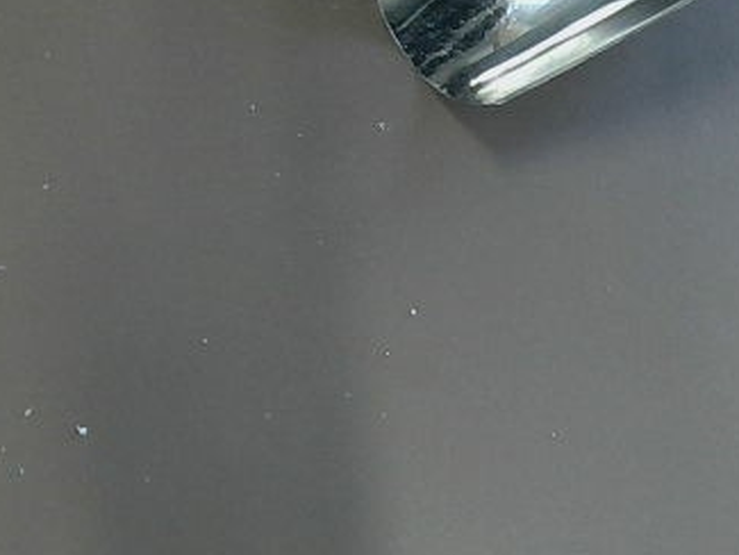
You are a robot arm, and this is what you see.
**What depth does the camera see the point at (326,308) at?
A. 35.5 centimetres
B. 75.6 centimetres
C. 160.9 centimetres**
A.

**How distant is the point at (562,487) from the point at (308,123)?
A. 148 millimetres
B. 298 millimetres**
A.

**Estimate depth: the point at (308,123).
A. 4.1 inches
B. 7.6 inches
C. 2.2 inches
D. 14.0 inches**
D.

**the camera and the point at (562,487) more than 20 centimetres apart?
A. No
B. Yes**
B.

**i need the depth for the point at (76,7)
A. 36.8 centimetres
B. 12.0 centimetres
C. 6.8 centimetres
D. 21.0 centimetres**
A.

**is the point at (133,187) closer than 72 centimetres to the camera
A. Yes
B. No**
A.

